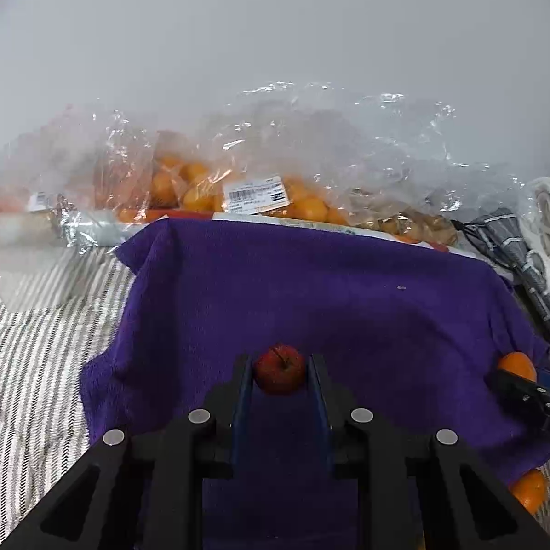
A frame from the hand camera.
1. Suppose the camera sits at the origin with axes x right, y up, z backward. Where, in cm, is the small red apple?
[0.0, -3.3, -11.3]
